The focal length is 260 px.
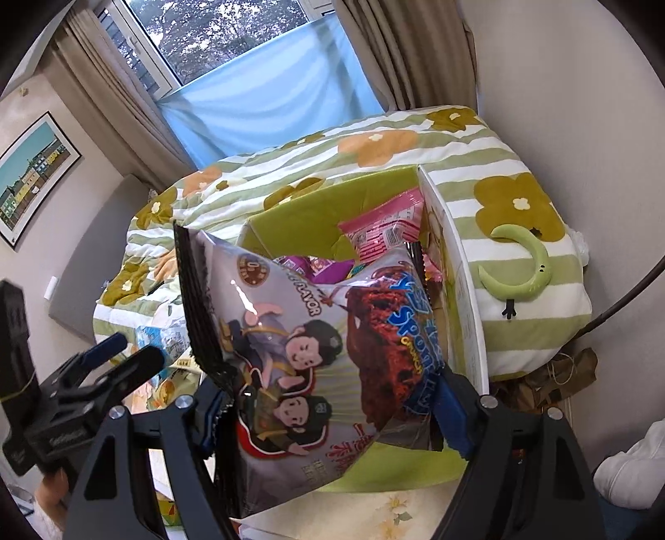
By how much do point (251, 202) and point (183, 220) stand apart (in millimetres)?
459

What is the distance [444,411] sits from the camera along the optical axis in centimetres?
7.8

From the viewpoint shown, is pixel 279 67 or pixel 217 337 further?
pixel 279 67

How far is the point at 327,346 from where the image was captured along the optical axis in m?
0.080

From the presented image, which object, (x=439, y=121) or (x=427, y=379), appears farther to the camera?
(x=439, y=121)

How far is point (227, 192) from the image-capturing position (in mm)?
1012

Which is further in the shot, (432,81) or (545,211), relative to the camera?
(432,81)

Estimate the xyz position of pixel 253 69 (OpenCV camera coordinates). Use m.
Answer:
(-0.424, -1.147, 0.965)

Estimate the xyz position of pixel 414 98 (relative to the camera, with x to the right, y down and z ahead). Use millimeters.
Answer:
(415, -931, 992)

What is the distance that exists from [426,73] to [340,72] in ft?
1.466

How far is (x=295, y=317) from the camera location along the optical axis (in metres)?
0.081

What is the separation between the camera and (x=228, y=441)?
0.070 metres

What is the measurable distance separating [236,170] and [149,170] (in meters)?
0.735

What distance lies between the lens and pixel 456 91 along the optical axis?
2.893 feet

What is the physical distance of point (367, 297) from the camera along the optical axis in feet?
0.306

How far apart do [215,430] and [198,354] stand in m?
0.027

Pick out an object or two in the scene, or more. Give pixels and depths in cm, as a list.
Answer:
- grey snack bag (316, 366): 7.8 cm

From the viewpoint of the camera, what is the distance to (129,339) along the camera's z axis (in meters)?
0.825
